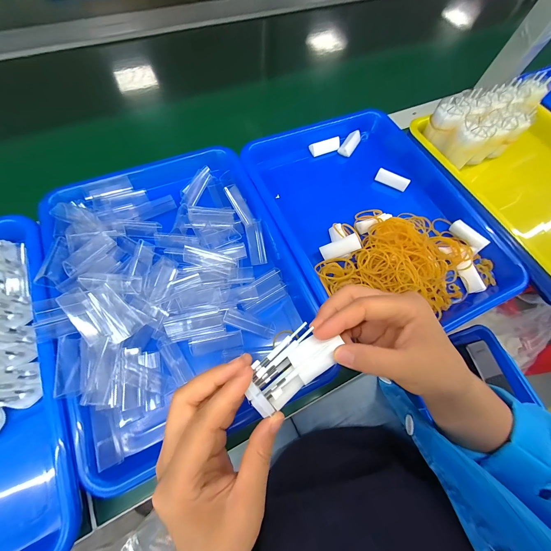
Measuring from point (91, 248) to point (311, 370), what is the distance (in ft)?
0.885

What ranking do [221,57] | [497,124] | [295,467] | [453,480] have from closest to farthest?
[453,480] < [295,467] < [497,124] < [221,57]

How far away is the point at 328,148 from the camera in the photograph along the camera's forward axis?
376 millimetres

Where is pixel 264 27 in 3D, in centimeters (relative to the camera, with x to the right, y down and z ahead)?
(-4.6, -100.8, 101.5)

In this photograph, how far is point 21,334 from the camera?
24.0 cm

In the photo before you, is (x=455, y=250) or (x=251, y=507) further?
(x=455, y=250)

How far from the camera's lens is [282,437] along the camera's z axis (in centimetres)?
38.7

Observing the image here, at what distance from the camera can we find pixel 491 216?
31.0 centimetres

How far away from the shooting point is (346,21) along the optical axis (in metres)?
1.566

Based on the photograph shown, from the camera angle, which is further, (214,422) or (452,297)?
(452,297)

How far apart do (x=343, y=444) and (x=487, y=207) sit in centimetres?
35.1

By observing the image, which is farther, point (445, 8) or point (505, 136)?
point (445, 8)

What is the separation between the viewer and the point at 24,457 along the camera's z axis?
0.221m

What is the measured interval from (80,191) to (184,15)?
135.8 centimetres

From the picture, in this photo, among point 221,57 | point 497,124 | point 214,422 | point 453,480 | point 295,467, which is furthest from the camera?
point 221,57

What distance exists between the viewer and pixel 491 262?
312 millimetres

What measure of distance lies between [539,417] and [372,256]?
0.205 meters

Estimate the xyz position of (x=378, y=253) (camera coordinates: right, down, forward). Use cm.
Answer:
(11.7, -2.4, 28.3)

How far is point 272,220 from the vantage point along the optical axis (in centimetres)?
30.4

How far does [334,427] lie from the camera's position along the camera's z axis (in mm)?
368

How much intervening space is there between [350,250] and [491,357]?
1.628ft

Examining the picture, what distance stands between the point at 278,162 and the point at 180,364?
0.303 m

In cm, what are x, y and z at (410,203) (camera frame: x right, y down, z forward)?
(20.0, -10.6, 37.0)
